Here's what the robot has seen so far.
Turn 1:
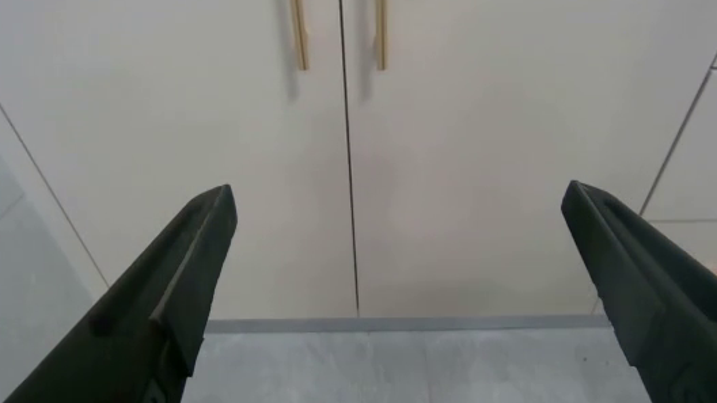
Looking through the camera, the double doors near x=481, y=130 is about 535 mm away.
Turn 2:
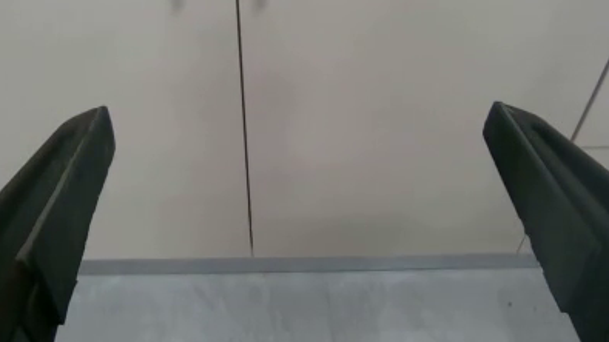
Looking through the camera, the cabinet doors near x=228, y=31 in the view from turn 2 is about 508 mm away.
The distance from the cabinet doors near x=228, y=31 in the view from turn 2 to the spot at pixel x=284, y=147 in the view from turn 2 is 169 mm.
